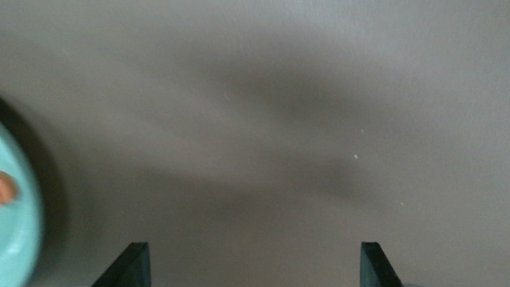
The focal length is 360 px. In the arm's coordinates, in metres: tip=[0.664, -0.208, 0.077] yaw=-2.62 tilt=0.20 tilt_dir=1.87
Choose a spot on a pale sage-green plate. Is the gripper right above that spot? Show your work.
Pale sage-green plate: pixel (4, 244)
Spot straight below the gripper: (268, 171)
Error right in the picture: about -0.194 m
Error up in the picture: about -0.052 m
Picture right, in the arm's axes = (cos(yaw), sin(yaw)) = (cos(-2.62), sin(-2.62)) = (-0.867, -0.498)
Picture up, in the arm's axes = (-sin(yaw), cos(yaw)) = (0.498, -0.867)
Move = error right * picture right + error up * picture up = -0.194 * (-0.867, -0.498) + (-0.052) * (0.498, -0.867) = (0.142, 0.142) m
New position = tip + move = (0.664, -0.208) + (0.142, 0.142) = (0.806, -0.066) m
Length of the move = sqrt(0.142^2 + 0.142^2) = 0.201 m
Lined up (within 0.02 m)? 0.201 >= 0.02, so no
